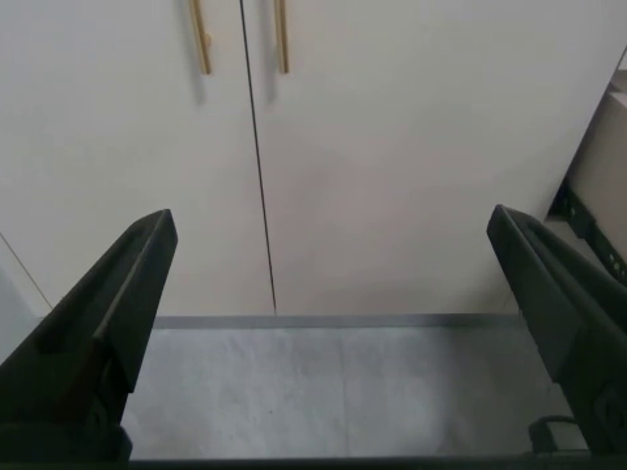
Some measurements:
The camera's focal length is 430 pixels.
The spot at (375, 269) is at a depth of 0.676 meters.
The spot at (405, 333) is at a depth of 0.834 meters.
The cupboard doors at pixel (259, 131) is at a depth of 0.498 meters.
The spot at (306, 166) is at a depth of 0.535 meters.
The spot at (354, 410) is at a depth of 0.721 meters.
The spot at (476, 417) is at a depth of 0.713 meters.
